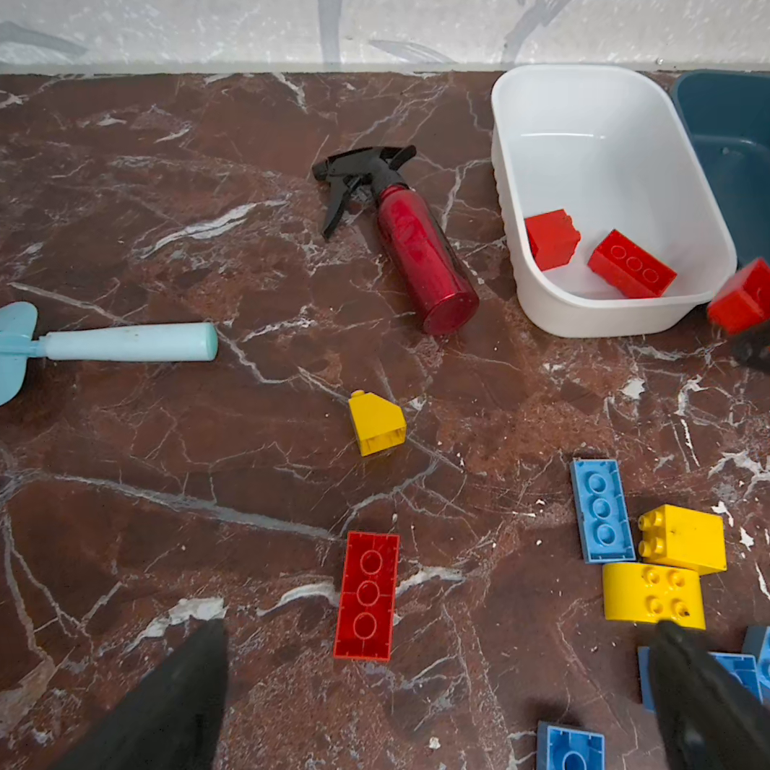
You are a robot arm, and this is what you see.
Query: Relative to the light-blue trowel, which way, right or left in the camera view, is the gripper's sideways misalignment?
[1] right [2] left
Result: [1] right
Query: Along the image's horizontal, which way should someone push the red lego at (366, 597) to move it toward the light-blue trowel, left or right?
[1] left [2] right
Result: [1] left
